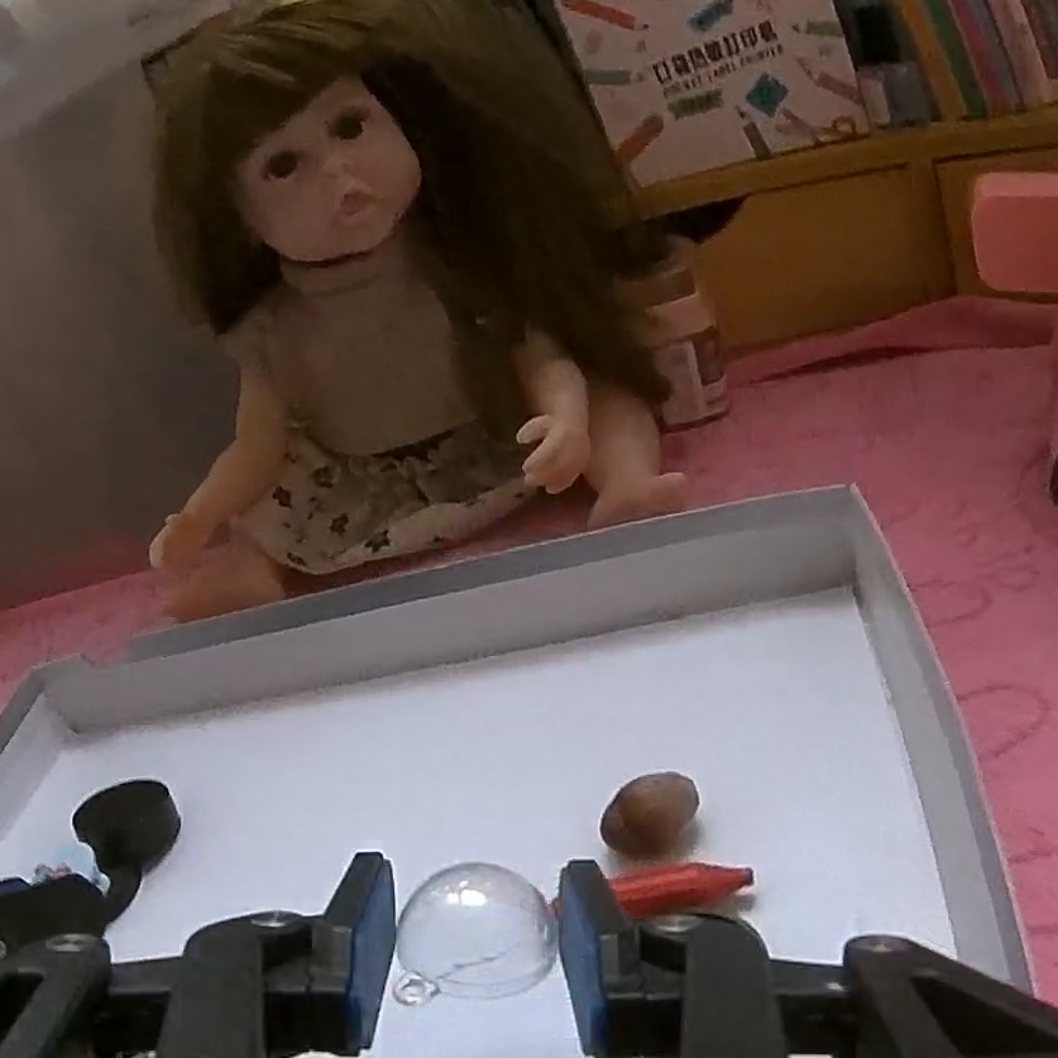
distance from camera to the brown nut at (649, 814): 8.4 in.
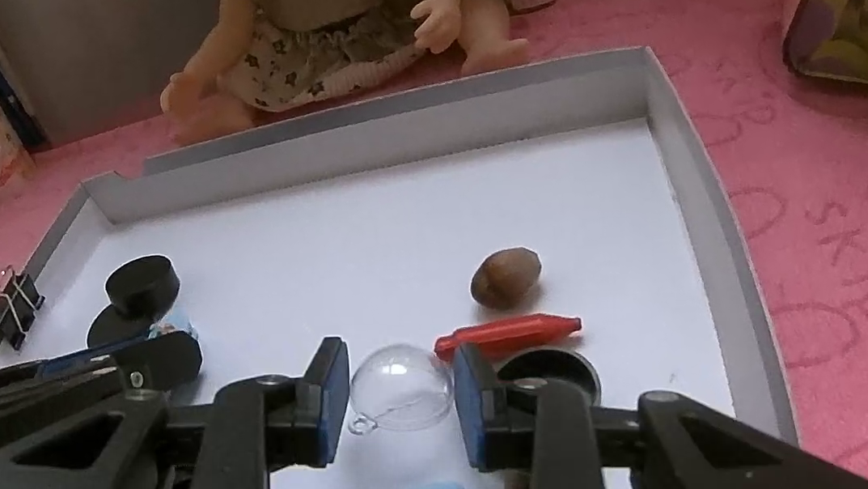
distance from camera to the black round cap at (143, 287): 9.7 in.
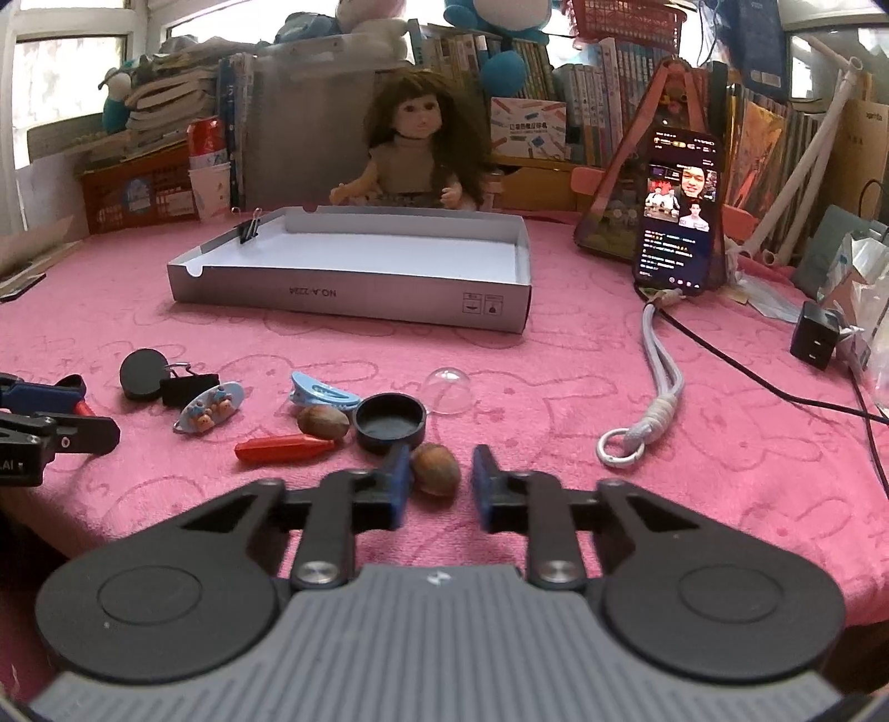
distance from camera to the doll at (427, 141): 20.3 in.
